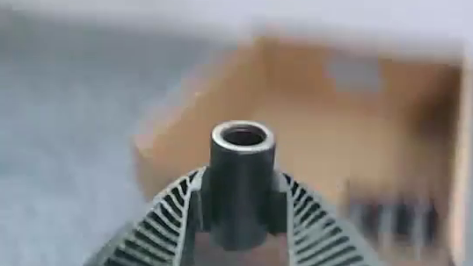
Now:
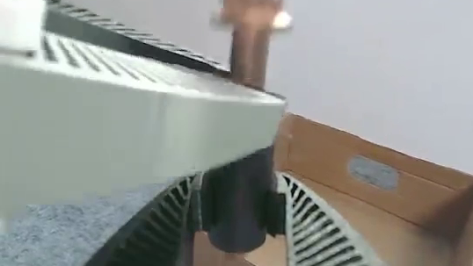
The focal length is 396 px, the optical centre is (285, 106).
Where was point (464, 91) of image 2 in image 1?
out of view
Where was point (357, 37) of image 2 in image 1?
out of view
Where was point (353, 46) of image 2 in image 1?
out of view
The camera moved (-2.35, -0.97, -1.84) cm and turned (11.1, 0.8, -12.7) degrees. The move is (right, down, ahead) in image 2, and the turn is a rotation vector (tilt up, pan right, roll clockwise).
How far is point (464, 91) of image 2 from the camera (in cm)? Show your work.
Same point in image 1: out of view, so can't triangulate
Estimated depth ≈ 45.0 cm
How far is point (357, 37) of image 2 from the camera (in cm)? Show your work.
Same point in image 1: out of view, so can't triangulate
Estimated depth ≈ 48.7 cm
